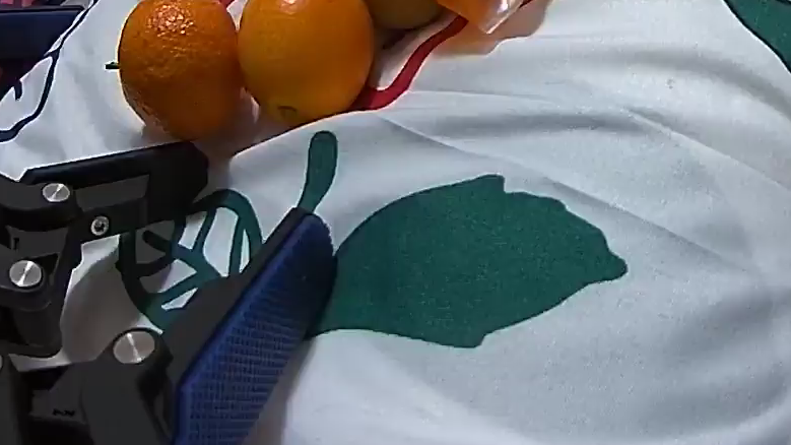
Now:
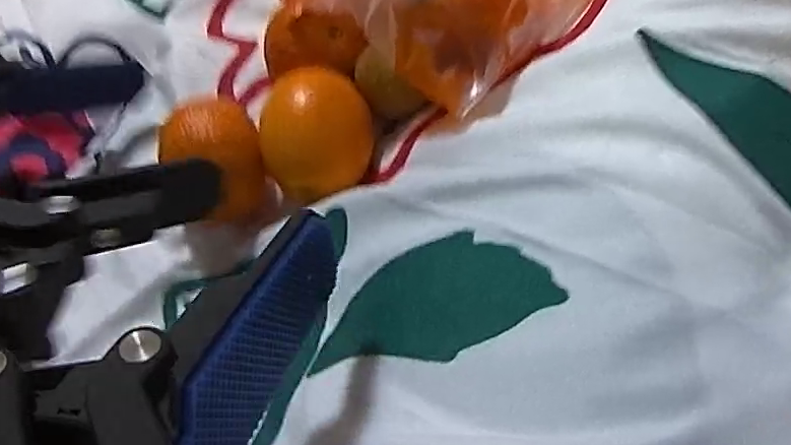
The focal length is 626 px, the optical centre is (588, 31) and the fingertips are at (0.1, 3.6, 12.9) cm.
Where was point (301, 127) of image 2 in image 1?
[289, 30]
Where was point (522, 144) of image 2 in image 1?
[560, 74]
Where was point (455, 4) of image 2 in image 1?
out of view
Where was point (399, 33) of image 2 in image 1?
out of view
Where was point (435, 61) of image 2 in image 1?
out of view
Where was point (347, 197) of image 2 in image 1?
[339, 121]
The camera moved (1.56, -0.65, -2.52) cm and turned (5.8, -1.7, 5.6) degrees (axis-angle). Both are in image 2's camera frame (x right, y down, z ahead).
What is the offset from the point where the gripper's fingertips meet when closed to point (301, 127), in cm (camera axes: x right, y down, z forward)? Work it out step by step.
Same point in image 1: (289, 30)
Lens distortion: too large to triangulate
Estimated depth ~ 16.3 cm
Right of the camera ~ -8.1 cm
Down from the camera ~ 2.7 cm
From the fingertips = (right, down, depth) - fingertips = (-8.1, 2.7, 16.3) - (0.1, 3.6, 12.9) = (-8.2, -0.9, 3.4) cm
If I closed now, would that point be between the fingertips? no
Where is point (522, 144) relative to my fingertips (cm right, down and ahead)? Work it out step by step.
Same point in image 1: (560, 74)
Lens distortion: small
With the camera's turn undone = (560, 74) rotated by (-5.8, 1.7, -5.6) degrees = (586, 140)
Disparity in x = 586 - 522 = 64 px
Pixels from centre = 586 - 588 = -2 px
Depth = (focal length * move right - pixels from centre * move ahead) / disparity = (626 * 1.56 - (-2) * (-2.52)) / 64 = (976.56 - 5.04) / 64 = 971.52 / 64 = 15.2 cm
Right of the camera = (x - centre x) * depth / focal length = (522 - 588) * 15.2 / 626 = -1.6 cm
Down from the camera = (y - centre y) * depth / focal length = (144 - 31) * 15.2 / 626 = 2.7 cm
From the fingertips = (right, down, depth) - fingertips = (-1.6, 2.7, 15.2) - (0.1, 3.6, 12.9) = (-1.7, -0.9, 2.3) cm
If I closed now, would that point be between the fingertips? no
